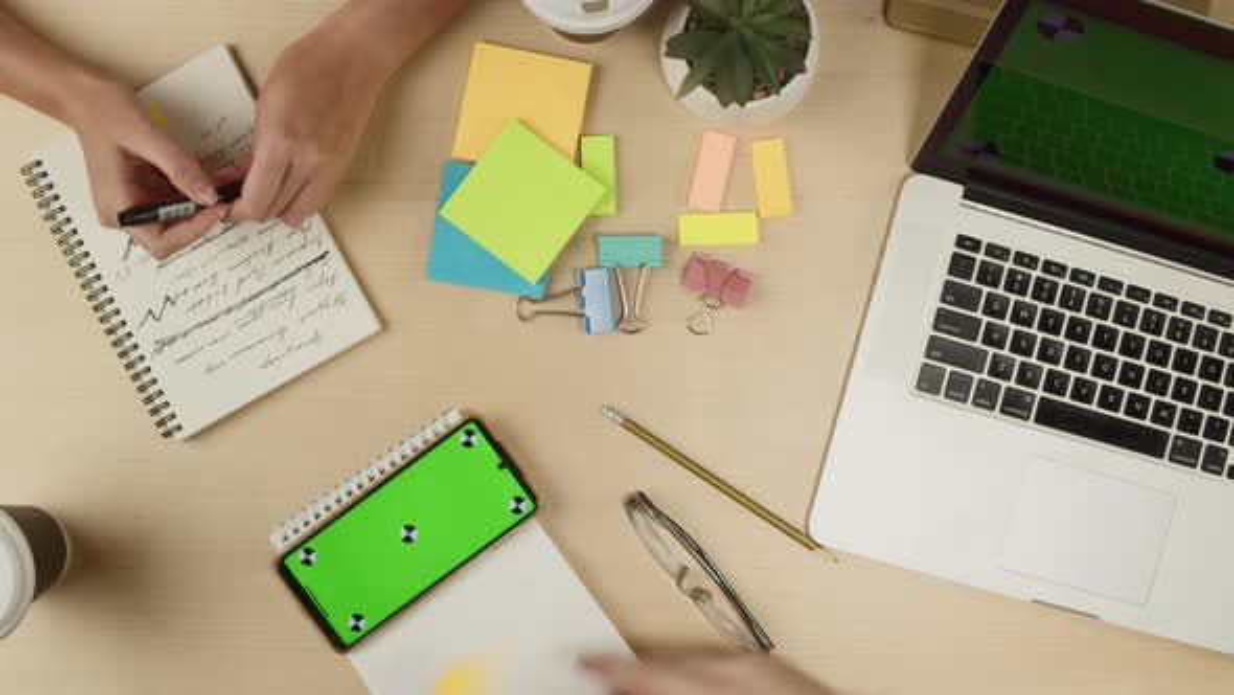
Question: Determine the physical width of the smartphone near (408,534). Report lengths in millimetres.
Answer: 72 mm

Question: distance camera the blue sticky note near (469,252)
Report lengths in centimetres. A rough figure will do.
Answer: 81 cm

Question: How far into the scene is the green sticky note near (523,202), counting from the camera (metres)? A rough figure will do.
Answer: 0.81 m

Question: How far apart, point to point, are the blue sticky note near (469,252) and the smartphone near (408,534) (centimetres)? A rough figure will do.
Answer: 18 cm

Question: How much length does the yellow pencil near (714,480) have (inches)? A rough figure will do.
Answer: 7 in

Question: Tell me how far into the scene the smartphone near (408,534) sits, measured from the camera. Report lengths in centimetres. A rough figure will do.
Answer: 80 cm

